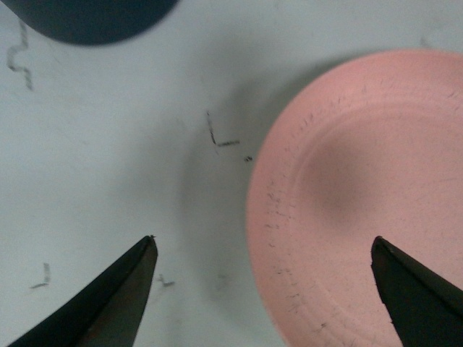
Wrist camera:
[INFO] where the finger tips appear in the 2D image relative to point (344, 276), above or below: above
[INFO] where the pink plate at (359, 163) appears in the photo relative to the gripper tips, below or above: above
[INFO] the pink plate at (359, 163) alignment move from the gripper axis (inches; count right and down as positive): (3.3, 1.0)
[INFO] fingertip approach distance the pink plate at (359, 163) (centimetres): 10.8
